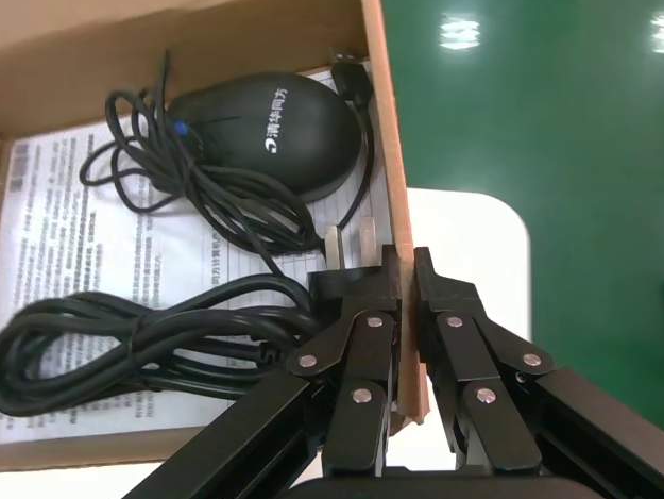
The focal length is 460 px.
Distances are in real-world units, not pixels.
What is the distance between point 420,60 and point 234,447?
142.3cm

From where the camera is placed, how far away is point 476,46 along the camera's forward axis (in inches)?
52.49

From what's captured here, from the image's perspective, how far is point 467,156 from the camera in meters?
1.225

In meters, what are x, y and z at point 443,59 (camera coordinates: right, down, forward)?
(0.328, -0.558, 1.336)

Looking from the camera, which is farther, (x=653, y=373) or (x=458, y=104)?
(x=458, y=104)

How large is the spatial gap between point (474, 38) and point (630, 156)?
561 mm

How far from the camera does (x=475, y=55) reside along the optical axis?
52.12 inches

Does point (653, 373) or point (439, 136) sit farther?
point (439, 136)

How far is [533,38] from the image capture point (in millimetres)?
1314

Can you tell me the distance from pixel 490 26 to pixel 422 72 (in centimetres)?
26.2

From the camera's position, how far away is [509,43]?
1.322 meters

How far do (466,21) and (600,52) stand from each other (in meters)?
0.401

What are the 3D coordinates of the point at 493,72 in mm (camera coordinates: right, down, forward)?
(466, -509, 1298)

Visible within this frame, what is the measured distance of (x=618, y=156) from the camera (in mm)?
1163

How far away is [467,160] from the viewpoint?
1.222 m

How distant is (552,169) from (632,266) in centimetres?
31.7

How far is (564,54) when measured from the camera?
4.220 feet

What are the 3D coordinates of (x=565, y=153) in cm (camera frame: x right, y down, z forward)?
(62.7, -25.7, 118.5)

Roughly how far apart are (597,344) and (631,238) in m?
0.289

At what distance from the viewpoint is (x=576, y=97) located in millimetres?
1237
